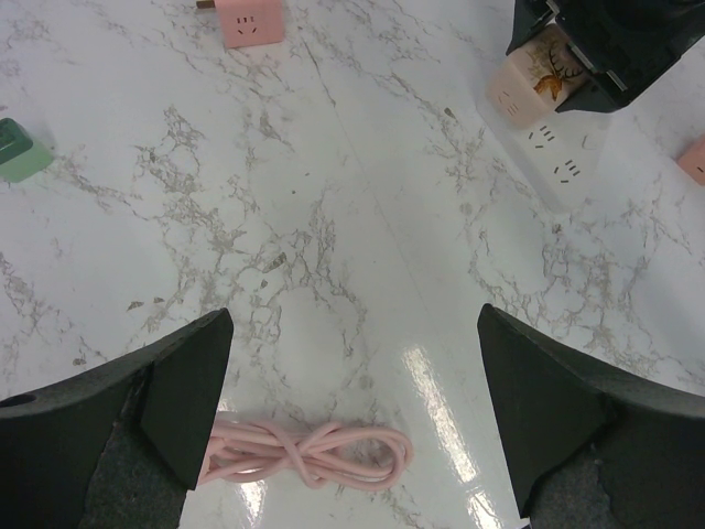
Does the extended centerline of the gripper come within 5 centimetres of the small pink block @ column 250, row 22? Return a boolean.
False
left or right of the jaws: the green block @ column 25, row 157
Left.
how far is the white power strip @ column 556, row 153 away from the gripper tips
Something like 35.6 centimetres.
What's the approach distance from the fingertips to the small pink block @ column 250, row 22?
About 36.1 centimetres, forward only.
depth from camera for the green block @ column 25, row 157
36.4 centimetres from the camera.
